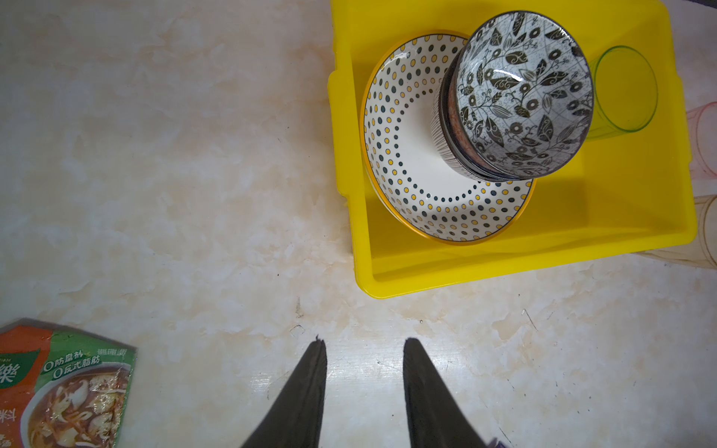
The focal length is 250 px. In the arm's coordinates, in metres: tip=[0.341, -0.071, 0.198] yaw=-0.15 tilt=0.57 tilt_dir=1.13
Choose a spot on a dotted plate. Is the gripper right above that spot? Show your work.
Dotted plate: at (456, 209)
Spot straight below the gripper: (328, 277)
Offset right in the picture: about 0.136 m
Offset up in the picture: about 0.070 m
Picture right, in the arm's axes = (cos(yaw), sin(yaw)) = (cos(-0.15), sin(-0.15)) = (0.989, -0.149)
Picture up, in the arm's axes = (-sin(yaw), cos(yaw)) = (0.149, 0.989)
Move = offset right * picture right + offset up * picture up = 0.136 * (0.989, -0.149) + 0.070 * (0.149, 0.989) = (0.145, 0.049) m
Target = tip + move = (0.341, -0.071) + (0.145, 0.049) = (0.486, -0.022) m
Distance to move = sqrt(0.145^2 + 0.049^2) = 0.153 m
Lined up (within 0.02 m)? 0.153 >= 0.02, so no
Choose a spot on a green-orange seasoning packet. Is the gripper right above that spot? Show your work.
Green-orange seasoning packet: at (65, 370)
Spot straight below the gripper: (328, 277)
Offset right in the picture: about -0.230 m
Offset up in the picture: about -0.067 m
Picture right, in the arm's axes = (cos(yaw), sin(yaw)) = (cos(-0.15), sin(-0.15)) = (0.989, -0.149)
Picture up, in the arm's axes = (-sin(yaw), cos(yaw)) = (0.149, 0.989)
Move = offset right * picture right + offset up * picture up = -0.230 * (0.989, -0.149) + (-0.067) * (0.149, 0.989) = (-0.237, -0.032) m
Target = tip + move = (0.341, -0.071) + (-0.237, -0.032) = (0.104, -0.103) m
Distance to move = sqrt((-0.237)^2 + (-0.032)^2) = 0.239 m
Lined up (within 0.02 m)? 0.239 >= 0.02, so no
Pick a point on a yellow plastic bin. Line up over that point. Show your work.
Yellow plastic bin: at (613, 206)
Spot straight below the gripper: (328, 277)
Offset right in the picture: about 0.361 m
Offset up in the picture: about 0.078 m
Picture right, in the arm's axes = (cos(yaw), sin(yaw)) = (cos(-0.15), sin(-0.15)) = (0.989, -0.149)
Picture up, in the arm's axes = (-sin(yaw), cos(yaw)) = (0.149, 0.989)
Move = offset right * picture right + offset up * picture up = 0.361 * (0.989, -0.149) + 0.078 * (0.149, 0.989) = (0.369, 0.023) m
Target = tip + move = (0.341, -0.071) + (0.369, 0.023) = (0.710, -0.048) m
Distance to move = sqrt(0.369^2 + 0.023^2) = 0.370 m
Lined up before moving (within 0.02 m)? 0.370 >= 0.02, so no
